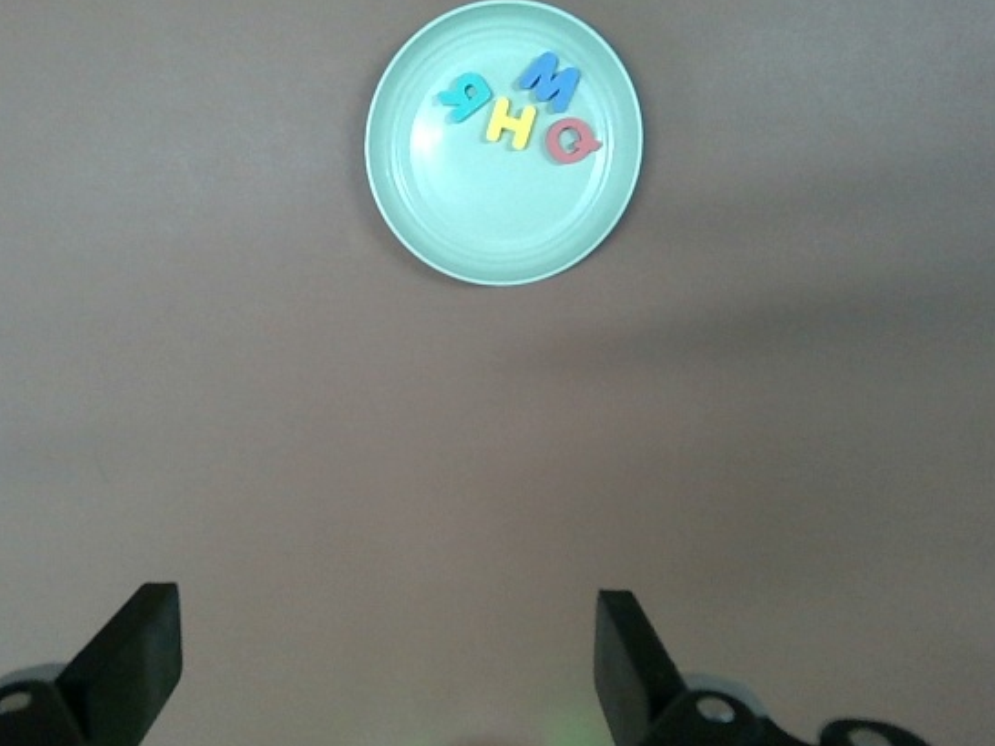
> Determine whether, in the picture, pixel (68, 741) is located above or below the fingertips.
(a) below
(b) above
a
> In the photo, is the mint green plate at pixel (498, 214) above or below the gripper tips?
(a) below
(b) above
b
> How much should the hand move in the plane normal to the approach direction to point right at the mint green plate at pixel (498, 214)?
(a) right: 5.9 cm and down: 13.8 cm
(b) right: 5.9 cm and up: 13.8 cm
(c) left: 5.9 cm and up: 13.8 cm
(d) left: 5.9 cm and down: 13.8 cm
b
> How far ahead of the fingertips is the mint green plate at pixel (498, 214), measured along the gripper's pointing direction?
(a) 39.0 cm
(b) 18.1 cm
a
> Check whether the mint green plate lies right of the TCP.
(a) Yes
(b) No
a
